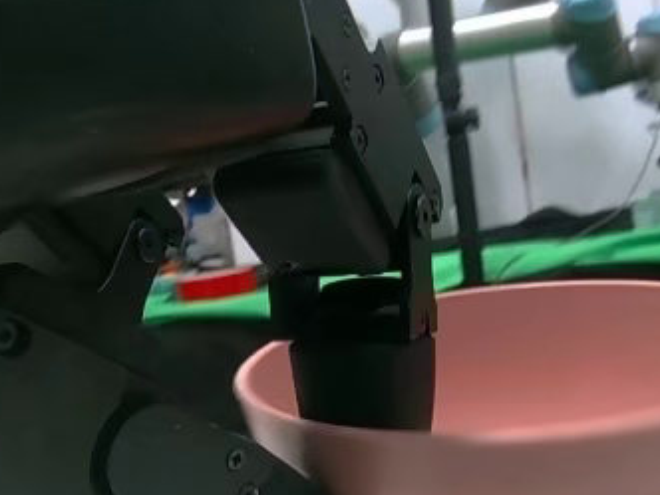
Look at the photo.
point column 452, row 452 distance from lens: 0.119 meters
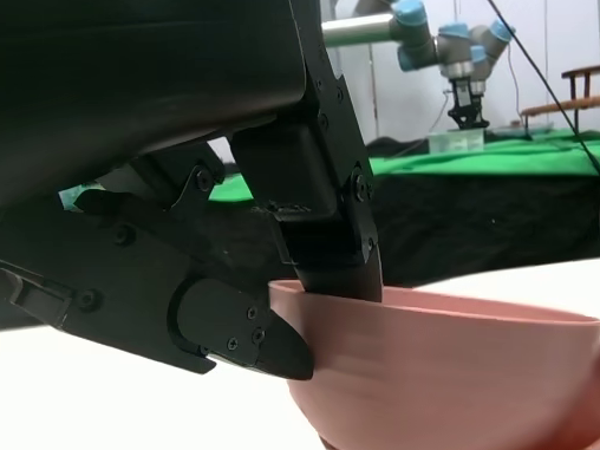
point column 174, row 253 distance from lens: 0.104 meters
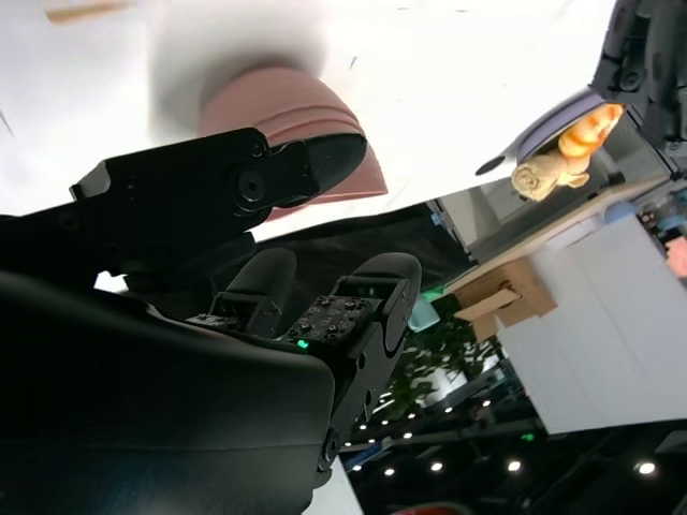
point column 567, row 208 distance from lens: 1.781 meters
